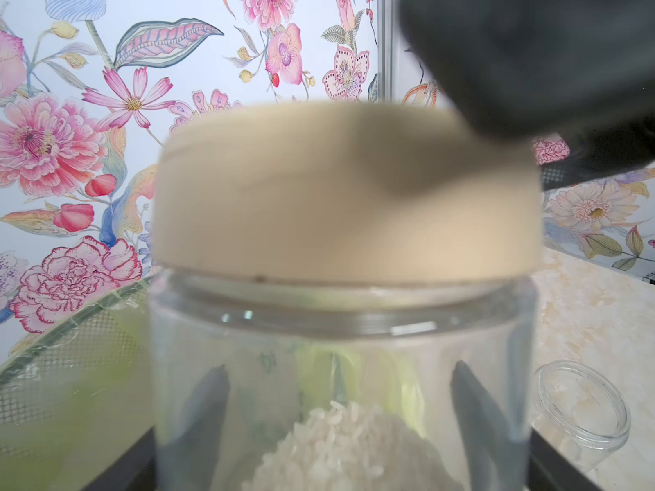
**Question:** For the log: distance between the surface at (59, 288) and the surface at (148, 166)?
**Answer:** 20.8 centimeters

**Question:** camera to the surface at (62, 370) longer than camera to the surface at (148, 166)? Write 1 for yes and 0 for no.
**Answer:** 0

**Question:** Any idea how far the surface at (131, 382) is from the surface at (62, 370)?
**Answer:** 4.7 centimeters

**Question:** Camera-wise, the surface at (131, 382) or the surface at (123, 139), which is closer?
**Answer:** The surface at (131, 382)

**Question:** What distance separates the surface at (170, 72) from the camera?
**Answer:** 42.6 centimeters

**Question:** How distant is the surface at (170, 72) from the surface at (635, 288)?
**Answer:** 86.6 centimeters

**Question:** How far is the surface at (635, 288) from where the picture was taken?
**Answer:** 47.5 centimeters

